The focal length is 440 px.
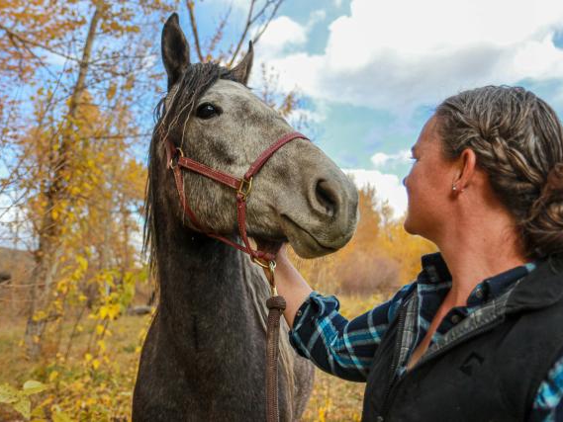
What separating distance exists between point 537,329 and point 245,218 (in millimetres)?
1265

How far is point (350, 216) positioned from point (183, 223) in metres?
0.93

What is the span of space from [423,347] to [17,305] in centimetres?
524

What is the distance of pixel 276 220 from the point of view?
198 centimetres

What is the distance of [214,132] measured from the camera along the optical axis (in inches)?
88.2

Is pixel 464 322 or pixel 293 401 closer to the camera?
pixel 464 322

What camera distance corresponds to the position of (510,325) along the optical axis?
1203 mm

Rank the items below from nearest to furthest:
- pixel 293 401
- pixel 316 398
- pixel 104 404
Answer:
pixel 293 401
pixel 104 404
pixel 316 398

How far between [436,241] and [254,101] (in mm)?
1220

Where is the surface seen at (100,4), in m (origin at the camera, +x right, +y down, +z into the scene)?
(-2.78, -3.18, 6.69)

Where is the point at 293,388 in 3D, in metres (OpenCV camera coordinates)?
(0.08, 1.18, 2.90)

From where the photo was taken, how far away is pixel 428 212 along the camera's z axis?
152 cm

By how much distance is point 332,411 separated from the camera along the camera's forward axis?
19.9ft

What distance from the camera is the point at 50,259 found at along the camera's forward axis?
608cm

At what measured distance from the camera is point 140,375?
260 cm

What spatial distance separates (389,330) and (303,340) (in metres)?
0.48

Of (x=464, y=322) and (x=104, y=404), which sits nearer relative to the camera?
(x=464, y=322)

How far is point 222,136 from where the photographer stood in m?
2.21

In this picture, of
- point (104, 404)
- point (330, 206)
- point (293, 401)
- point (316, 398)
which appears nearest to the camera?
point (330, 206)

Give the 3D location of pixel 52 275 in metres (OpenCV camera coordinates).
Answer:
(-3.49, 0.98, 6.63)

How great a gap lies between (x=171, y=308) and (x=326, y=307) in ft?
2.88

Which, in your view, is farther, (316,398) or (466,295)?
(316,398)

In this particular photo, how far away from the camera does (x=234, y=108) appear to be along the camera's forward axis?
2.25 metres
